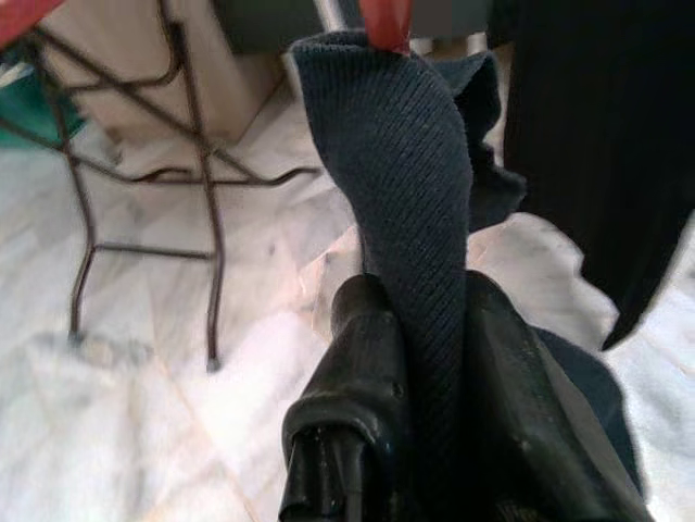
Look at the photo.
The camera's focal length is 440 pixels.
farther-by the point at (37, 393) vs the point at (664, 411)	0.294 metres
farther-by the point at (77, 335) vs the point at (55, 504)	0.234 metres
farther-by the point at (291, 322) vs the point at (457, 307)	0.887 metres
